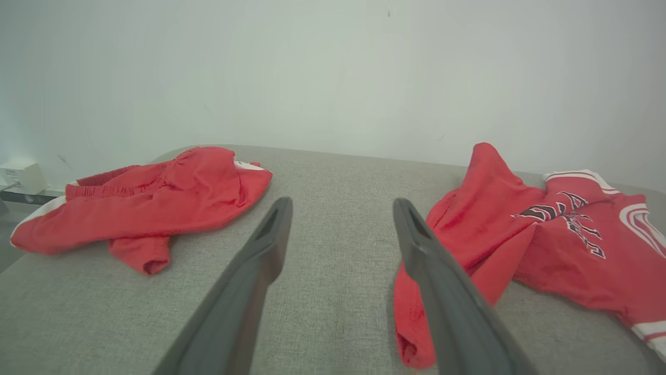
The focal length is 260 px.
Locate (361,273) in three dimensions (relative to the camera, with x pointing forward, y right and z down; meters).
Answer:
(0.231, 0.025, 0.069)

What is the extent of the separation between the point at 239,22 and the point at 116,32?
0.932ft

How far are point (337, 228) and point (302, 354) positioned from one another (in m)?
0.130

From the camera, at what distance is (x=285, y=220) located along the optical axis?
0.097 meters

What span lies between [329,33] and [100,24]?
1.668 ft

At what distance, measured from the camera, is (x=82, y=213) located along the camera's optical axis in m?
0.235

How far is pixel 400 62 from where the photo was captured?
0.552 meters

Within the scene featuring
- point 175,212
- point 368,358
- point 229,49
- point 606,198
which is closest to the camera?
point 368,358

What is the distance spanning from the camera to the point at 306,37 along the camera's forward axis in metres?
0.532

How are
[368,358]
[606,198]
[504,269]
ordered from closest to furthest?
[368,358]
[504,269]
[606,198]

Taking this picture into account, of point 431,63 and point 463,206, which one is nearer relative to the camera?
point 463,206

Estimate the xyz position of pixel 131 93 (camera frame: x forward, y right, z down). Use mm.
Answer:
(591, -493, -255)

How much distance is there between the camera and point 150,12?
510mm

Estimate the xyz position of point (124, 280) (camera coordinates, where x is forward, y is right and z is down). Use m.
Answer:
(0.209, -0.182, 0.071)

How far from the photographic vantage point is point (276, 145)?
650mm

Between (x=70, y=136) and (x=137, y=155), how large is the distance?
18.8 cm

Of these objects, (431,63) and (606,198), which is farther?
(431,63)

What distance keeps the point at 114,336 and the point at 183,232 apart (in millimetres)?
94

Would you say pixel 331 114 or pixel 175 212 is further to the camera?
pixel 331 114

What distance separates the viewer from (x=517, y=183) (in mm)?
366

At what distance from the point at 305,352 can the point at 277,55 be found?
0.574 meters

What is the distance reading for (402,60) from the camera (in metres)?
0.549

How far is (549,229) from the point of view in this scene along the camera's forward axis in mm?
232
